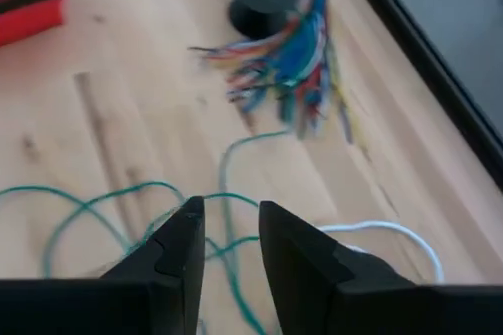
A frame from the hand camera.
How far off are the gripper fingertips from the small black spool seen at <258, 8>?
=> Approx. 26.1 cm
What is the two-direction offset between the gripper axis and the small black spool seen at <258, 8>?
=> Right: 4.2 cm, then up: 8.0 cm
